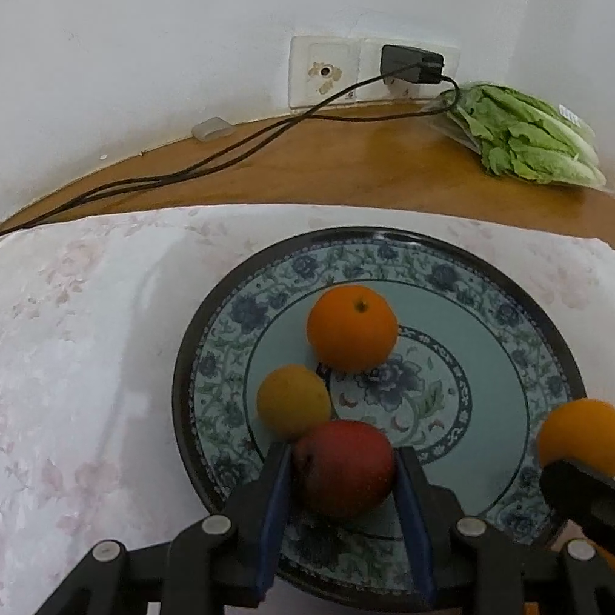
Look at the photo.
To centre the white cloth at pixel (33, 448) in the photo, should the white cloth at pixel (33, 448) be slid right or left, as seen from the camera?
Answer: right
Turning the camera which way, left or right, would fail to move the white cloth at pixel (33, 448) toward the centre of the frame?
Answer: right
